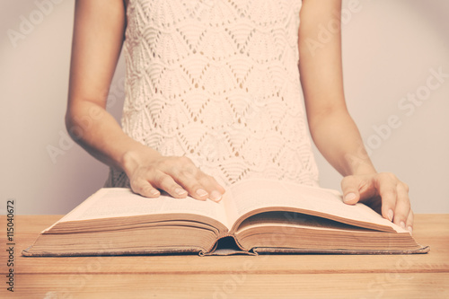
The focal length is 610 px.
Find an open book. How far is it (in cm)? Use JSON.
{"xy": [224, 223], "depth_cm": 65.4}
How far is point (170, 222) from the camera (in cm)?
64.1
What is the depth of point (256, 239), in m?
0.635
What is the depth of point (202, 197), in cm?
74.5
